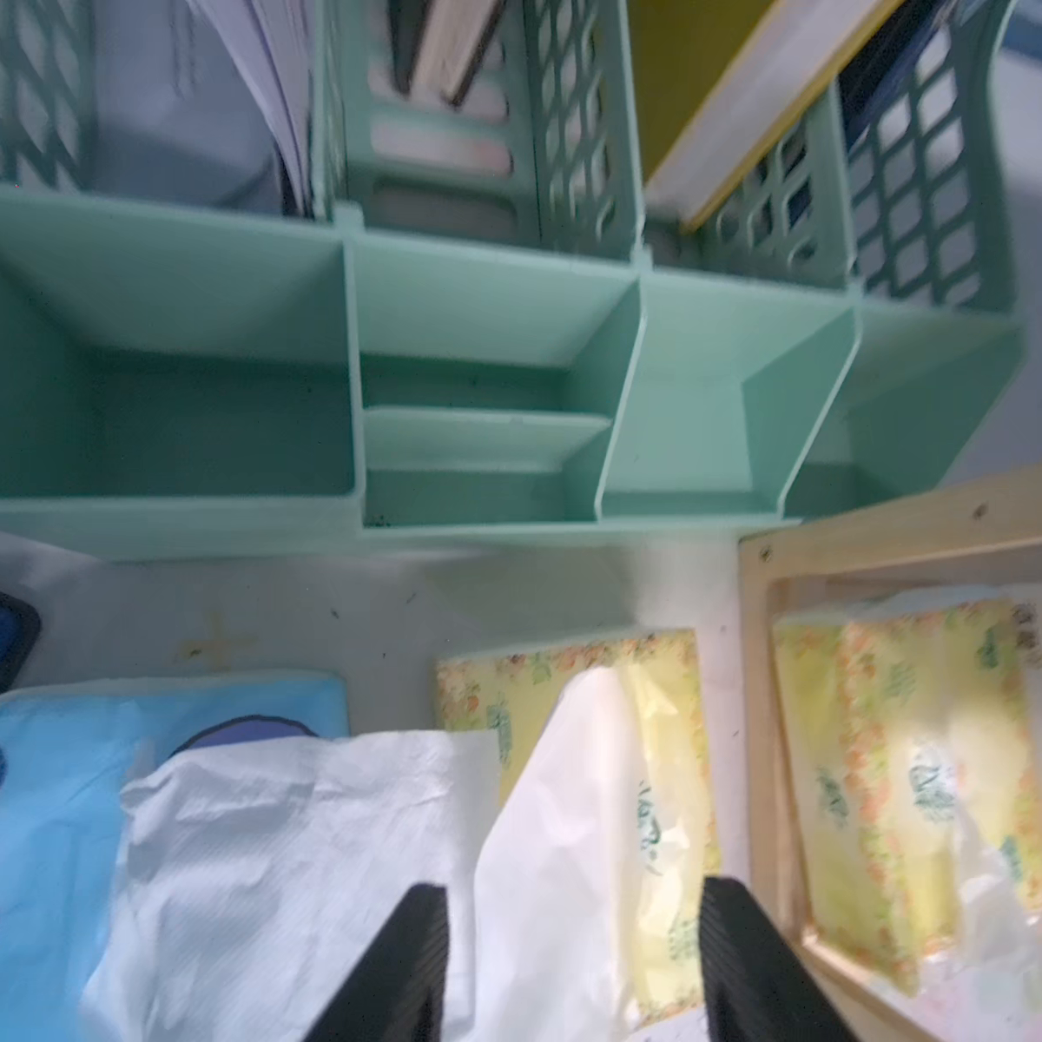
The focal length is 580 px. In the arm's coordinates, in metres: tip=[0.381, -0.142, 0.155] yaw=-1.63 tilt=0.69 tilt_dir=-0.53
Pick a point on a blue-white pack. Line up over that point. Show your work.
Blue-white pack: at (4, 775)
Where the gripper would land: (480, 785)
Error right in the image: about -0.115 m
Error up in the image: about 0.008 m
Image right, in the arm's axes = (cos(yaw), sin(yaw)) = (cos(-1.63), sin(-1.63)) = (-0.059, -0.998)
Image up, in the arm's axes = (-sin(yaw), cos(yaw)) = (0.998, -0.059)
Move = error right * image right + error up * image up = -0.115 * (-0.059, -0.998) + 0.008 * (0.998, -0.059) = (0.015, 0.114) m
New position = tip + move = (0.381, -0.142) + (0.015, 0.114) = (0.396, -0.028) m
Distance to move = sqrt(0.015^2 + 0.114^2) = 0.115 m
Already lined up (within 0.02 m)? 0.115 >= 0.02, so no
